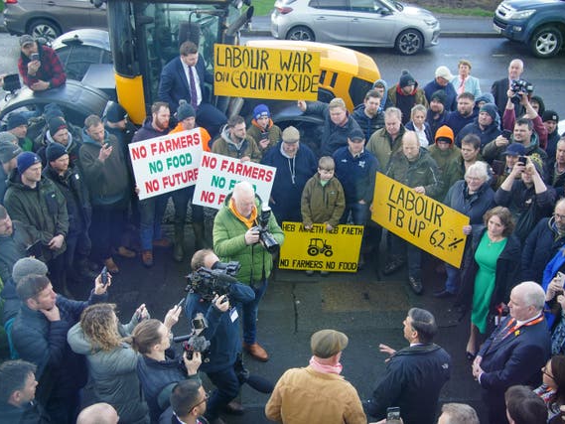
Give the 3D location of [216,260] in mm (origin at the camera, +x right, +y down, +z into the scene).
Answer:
(-535, 397, 5022)

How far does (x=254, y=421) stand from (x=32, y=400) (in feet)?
6.69

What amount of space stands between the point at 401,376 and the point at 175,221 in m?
4.19

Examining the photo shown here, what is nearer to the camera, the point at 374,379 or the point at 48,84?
the point at 374,379

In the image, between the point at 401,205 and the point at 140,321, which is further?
the point at 401,205

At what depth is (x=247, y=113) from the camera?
9.20 meters

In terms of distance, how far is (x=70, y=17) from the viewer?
15.5m

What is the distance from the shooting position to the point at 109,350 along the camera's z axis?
4.44m

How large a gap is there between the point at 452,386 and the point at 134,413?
10.3 feet

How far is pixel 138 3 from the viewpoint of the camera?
755 centimetres

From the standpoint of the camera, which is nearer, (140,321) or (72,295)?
(140,321)

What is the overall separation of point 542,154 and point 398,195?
5.62 feet

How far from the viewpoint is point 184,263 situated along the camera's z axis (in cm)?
784

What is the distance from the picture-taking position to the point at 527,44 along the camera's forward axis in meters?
16.4

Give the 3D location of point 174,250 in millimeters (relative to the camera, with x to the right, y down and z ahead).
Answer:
(-1394, 499, 7928)

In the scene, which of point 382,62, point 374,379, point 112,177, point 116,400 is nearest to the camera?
point 116,400

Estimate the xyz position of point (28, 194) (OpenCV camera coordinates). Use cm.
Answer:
(-254, -18, 618)

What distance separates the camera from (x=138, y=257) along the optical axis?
793 cm

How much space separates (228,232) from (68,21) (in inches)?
473

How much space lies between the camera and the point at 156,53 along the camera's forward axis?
26.3 feet

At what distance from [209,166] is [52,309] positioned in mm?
3022

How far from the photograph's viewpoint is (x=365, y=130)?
822 cm

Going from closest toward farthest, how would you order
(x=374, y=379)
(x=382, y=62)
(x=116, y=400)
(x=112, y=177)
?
(x=116, y=400)
(x=374, y=379)
(x=112, y=177)
(x=382, y=62)
